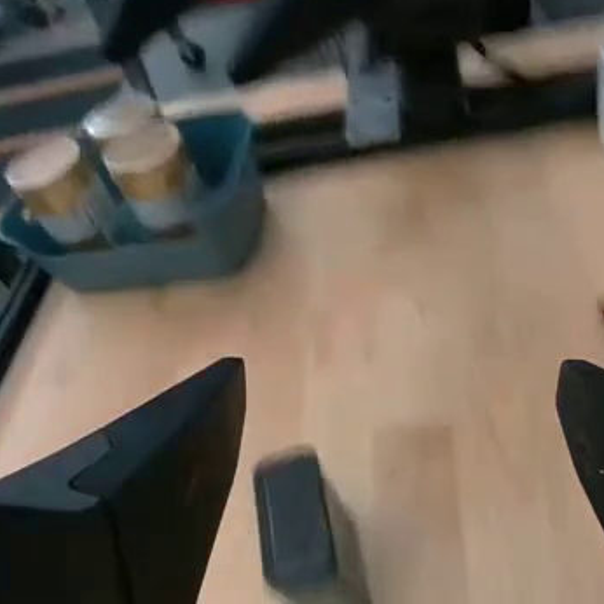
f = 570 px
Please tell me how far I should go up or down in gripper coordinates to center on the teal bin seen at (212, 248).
down by 2.3 in

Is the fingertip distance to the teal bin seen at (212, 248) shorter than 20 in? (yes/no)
yes

